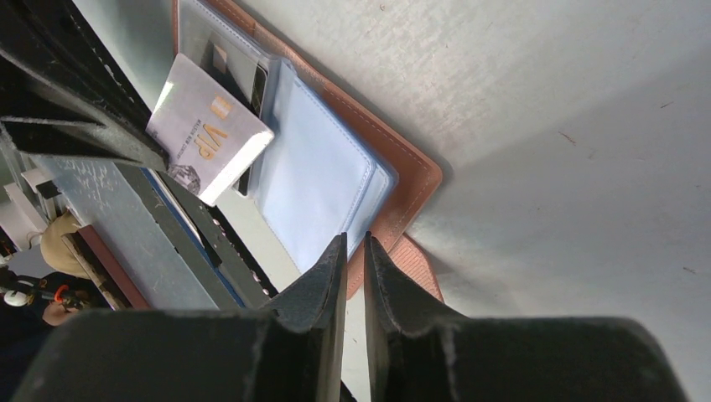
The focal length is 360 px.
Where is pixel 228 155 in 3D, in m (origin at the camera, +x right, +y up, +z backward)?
(-0.065, 0.023, -0.181)

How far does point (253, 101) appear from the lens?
161 millimetres

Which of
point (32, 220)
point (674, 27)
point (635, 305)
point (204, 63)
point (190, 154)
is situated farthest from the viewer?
point (32, 220)

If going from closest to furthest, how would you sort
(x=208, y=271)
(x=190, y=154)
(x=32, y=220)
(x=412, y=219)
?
(x=412, y=219) → (x=190, y=154) → (x=208, y=271) → (x=32, y=220)

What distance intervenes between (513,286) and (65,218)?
854 millimetres

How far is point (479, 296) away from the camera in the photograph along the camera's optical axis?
0.497 ft

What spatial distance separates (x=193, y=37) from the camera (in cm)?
16.4

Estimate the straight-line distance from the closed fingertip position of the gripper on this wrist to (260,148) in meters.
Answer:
0.066

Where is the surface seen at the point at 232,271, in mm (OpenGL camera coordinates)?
(-107, -60, -306)

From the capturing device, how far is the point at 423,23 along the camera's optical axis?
0.112m

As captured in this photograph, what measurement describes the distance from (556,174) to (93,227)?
711 mm

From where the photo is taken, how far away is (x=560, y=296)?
0.128 m

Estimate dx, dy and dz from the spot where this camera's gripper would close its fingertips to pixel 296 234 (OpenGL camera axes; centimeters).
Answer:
(-3.1, 0.0, -3.8)

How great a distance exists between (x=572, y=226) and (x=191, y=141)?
0.176 metres

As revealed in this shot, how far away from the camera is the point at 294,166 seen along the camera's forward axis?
16.7cm

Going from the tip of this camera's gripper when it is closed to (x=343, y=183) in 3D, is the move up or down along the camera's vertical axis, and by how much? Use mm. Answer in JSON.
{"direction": "up", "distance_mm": 24}

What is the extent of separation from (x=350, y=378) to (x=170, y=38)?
25.4 cm

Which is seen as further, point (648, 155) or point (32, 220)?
point (32, 220)

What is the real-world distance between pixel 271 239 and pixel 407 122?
143mm

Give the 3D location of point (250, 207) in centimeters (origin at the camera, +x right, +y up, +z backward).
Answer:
(-7.1, -0.4, -23.7)

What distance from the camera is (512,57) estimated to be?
10.1 cm

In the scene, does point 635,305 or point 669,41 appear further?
point 635,305

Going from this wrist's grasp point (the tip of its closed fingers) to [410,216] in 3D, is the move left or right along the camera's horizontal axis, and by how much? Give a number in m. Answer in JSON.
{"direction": "right", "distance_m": 0.023}

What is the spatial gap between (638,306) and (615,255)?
0.019 meters

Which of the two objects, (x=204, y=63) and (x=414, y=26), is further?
(x=204, y=63)

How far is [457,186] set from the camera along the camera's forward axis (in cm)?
13.2

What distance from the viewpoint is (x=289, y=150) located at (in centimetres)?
16.6
